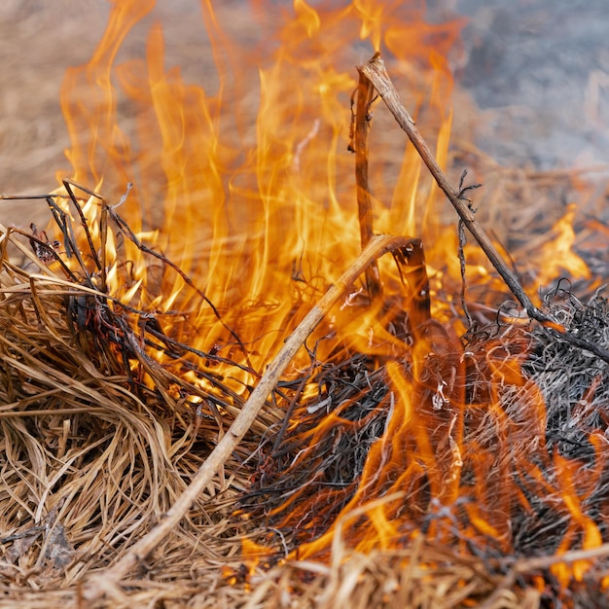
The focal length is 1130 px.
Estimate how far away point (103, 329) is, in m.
0.78
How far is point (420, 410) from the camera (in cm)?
75.5
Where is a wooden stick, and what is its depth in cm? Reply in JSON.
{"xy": [240, 421], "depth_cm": 68.2}
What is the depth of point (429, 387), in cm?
76.7
